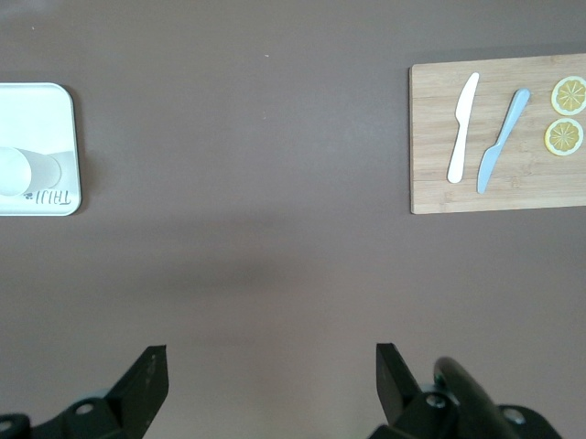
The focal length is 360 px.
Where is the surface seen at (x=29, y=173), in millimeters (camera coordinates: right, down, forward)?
(-399, -72, 528)

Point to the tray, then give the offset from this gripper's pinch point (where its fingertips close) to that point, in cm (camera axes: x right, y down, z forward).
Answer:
[37, 110], offset (-42.1, -24.5, 42.4)

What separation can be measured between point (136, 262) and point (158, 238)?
0.062m

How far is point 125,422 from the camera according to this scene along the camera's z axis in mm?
113

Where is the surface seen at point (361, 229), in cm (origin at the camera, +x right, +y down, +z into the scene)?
(11.3, 1.4, 60.6)

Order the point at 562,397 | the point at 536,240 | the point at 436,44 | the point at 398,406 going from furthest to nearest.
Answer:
the point at 562,397
the point at 536,240
the point at 436,44
the point at 398,406

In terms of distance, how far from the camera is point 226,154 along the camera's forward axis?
0.595m

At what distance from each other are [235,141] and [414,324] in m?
0.445

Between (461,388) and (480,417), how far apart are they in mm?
10

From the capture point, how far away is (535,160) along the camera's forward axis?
0.572 meters

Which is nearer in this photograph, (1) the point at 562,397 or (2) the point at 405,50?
(2) the point at 405,50

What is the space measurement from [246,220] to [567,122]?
0.544 m

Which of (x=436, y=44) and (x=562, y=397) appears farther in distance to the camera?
(x=562, y=397)

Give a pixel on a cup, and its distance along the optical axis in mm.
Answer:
[23,168], 525 mm

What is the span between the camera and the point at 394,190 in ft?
1.954

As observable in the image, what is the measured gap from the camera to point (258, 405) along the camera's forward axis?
0.658 metres

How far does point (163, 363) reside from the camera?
0.144 metres

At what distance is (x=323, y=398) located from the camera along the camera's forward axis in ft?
2.140

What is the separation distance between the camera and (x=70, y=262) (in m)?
0.629
